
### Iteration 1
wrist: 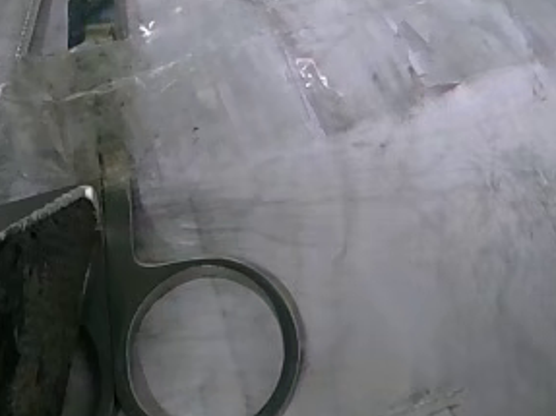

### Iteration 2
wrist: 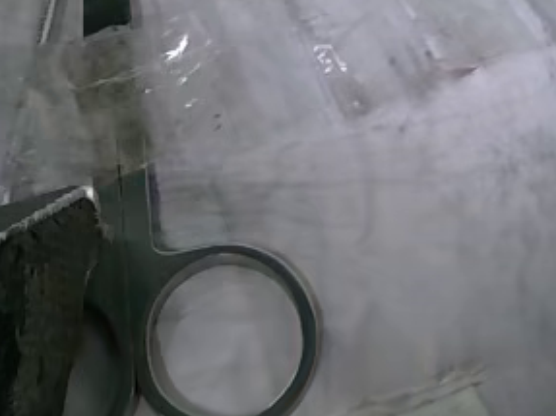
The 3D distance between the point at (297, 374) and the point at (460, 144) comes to 4.2 centimetres.
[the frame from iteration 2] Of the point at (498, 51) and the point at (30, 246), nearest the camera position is the point at (30, 246).
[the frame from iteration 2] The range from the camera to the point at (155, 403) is 9.2 centimetres.
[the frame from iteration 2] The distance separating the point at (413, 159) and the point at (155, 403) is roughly 4.9 centimetres.
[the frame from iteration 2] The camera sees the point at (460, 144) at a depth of 11.1 centimetres.
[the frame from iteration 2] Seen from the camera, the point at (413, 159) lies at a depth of 11.0 centimetres.
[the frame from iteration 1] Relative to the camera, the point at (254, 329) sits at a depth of 10.1 centimetres.
